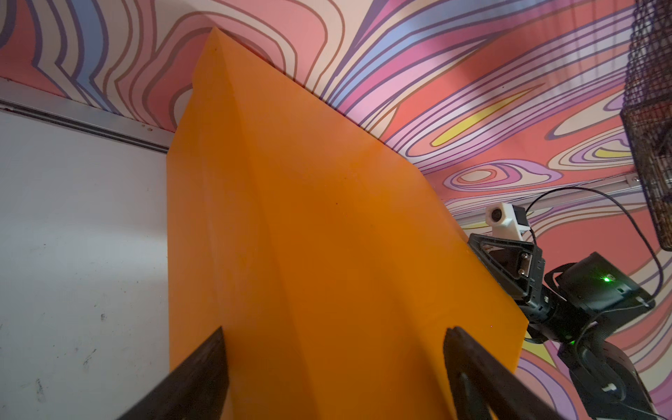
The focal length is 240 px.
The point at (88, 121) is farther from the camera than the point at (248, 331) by 16.2 cm.
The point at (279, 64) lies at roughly 23.1 cm from the camera.
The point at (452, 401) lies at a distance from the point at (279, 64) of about 26.7 cm.
